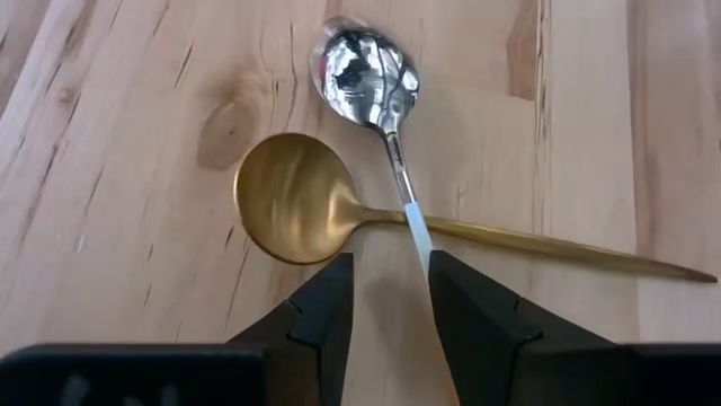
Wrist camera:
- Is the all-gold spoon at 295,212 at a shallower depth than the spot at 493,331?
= no
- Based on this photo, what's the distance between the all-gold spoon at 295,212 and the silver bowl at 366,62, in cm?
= 4.7
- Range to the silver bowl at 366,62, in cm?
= 10.3
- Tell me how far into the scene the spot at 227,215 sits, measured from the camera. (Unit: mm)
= 98
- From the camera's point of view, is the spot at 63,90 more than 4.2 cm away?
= yes
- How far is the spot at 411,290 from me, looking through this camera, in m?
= 0.103
